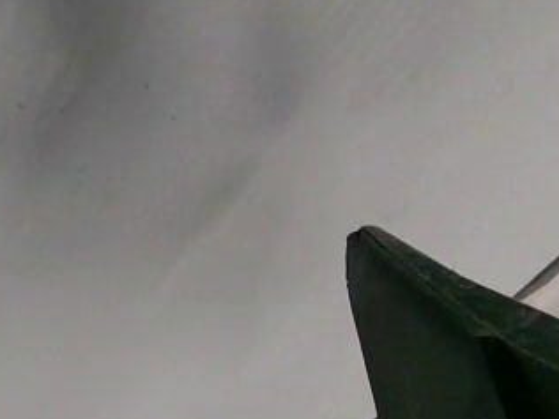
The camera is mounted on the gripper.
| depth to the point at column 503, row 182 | 21.7 centimeters |
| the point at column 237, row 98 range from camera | 16.4 centimeters |
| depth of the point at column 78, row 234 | 17.9 centimeters |
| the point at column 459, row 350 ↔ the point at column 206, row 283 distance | 12.1 centimeters |
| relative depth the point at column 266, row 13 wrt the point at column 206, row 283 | -5.9 centimeters |
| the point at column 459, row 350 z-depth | 9.6 centimeters |
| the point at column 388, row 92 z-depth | 17.8 centimeters |
